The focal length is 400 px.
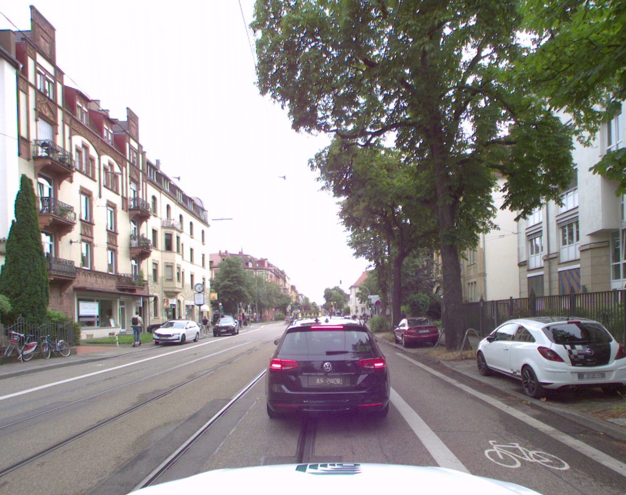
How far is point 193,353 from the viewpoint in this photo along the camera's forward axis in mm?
17273

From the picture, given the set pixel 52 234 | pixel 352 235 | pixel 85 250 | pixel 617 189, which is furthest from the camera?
pixel 352 235

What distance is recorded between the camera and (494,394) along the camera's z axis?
736 centimetres

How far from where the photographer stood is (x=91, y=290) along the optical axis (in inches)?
1110

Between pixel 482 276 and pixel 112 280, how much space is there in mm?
32396

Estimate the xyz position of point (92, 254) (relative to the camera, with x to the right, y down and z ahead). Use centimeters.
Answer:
(-1644, 64, 3037)

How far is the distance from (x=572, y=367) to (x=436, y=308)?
3572 centimetres

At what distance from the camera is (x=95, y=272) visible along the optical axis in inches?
1200

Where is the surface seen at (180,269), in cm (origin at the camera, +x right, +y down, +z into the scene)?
(-1490, 263, 4519)

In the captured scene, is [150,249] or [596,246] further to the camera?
[150,249]

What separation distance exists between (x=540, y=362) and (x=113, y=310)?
33474mm

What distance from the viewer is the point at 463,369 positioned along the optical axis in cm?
1061

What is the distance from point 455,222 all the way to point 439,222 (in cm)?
115

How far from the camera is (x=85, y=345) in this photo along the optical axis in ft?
74.7

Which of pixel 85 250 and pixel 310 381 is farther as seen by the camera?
pixel 85 250

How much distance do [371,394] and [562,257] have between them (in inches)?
962

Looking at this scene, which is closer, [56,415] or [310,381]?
[310,381]

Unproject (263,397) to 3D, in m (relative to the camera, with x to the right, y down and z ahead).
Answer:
(-0.92, 2.78, 7.13)

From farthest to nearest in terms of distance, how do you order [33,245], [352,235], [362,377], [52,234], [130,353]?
[352,235] → [52,234] → [130,353] → [33,245] → [362,377]

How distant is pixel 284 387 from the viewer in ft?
16.1

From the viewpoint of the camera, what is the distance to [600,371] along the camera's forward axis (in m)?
6.49

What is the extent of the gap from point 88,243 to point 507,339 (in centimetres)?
3042

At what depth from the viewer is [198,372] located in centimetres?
1070
